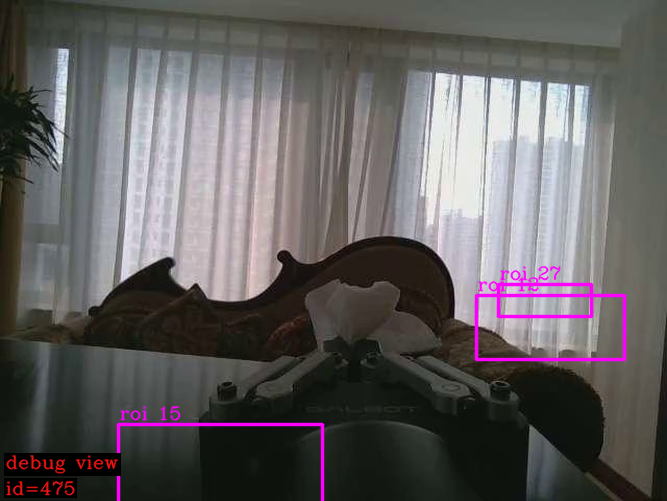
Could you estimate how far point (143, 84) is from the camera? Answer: Approximately 2.46 m.
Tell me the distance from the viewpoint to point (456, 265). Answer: Close to 2.50 m.
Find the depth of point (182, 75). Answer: About 2.46 m.
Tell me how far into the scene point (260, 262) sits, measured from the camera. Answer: I'd estimate 2.48 m.
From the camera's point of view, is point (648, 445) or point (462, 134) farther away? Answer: Point (462, 134) is farther.
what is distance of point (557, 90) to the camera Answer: I'd say 2.51 m.
